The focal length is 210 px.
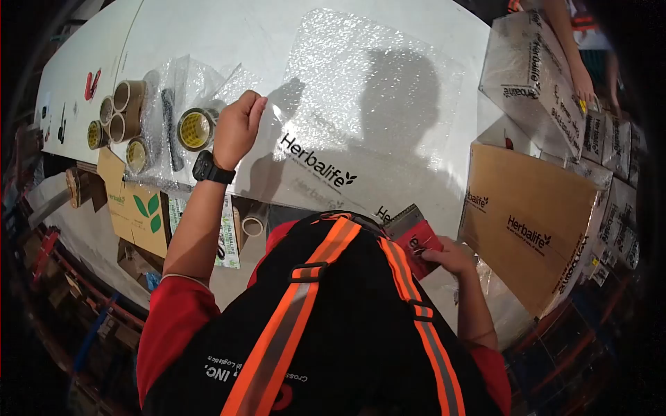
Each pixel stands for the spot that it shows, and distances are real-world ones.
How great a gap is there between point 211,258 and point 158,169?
0.339 metres

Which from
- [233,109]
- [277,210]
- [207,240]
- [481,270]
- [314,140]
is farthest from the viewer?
[481,270]

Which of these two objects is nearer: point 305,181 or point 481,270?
point 305,181

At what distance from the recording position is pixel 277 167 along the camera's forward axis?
50.0 cm

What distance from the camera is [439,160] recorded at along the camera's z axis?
50.4 centimetres

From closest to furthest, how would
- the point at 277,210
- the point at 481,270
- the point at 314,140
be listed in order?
the point at 314,140, the point at 277,210, the point at 481,270

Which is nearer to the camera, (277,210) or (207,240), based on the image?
(207,240)

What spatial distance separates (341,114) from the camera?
0.449 metres

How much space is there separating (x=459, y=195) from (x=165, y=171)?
0.830 metres

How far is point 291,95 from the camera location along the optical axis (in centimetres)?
42.7

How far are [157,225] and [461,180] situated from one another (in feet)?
3.852

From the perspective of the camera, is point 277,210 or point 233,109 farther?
point 277,210

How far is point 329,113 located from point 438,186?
350mm

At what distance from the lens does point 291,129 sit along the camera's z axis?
1.500ft

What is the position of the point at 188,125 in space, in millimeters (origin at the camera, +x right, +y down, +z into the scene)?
(-331, -201, 395)

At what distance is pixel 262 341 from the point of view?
6.38 inches

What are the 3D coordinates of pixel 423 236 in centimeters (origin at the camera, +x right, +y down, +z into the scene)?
(18.1, 4.9, 37.6)

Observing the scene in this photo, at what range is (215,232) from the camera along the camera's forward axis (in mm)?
310

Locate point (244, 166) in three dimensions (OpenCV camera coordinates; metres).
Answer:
(-0.209, -0.110, 0.494)

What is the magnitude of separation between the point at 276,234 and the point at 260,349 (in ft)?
1.164

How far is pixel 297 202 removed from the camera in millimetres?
533

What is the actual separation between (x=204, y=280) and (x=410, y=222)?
0.391 metres

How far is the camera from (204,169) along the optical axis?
26.0 cm
